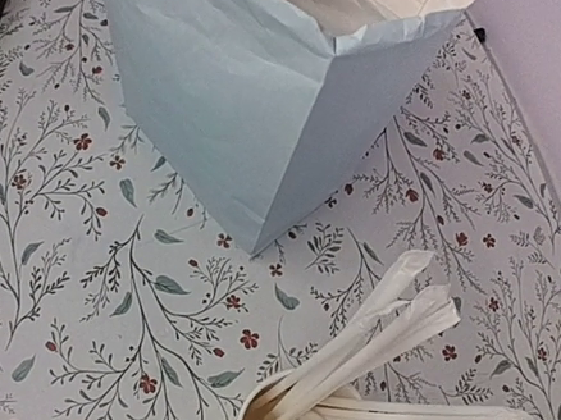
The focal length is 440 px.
What distance is pixel column 506, row 144 from the camera at? Round it. Tell me briefly. About 53 cm.
i need the depth for pixel column 4, row 309
Round it. Answer in a sentence. I'd say 33 cm.
Depth-wise, pixel column 397, row 37 or pixel column 215, row 366: which comes first? Tell me briefly. Closer: pixel column 397, row 37
Say which is nearer to the lens: pixel column 530, row 328 or pixel column 194, row 316. Tell me briefly. Looks like pixel column 194, row 316.
How far away from the viewer does pixel column 51, row 258 sit? Round it. Tell me briefly. Looks like 36 cm.
